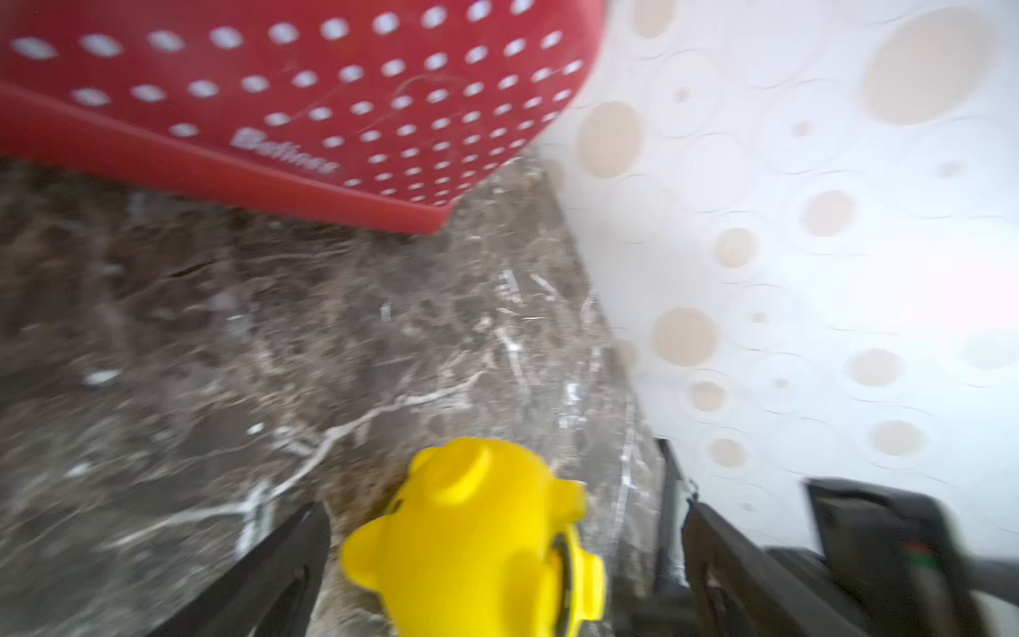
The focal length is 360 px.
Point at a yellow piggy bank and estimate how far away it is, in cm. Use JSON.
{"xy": [472, 558], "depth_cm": 14.3}
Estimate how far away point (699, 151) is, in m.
0.531
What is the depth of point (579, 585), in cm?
19.0
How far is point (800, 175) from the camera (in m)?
0.488
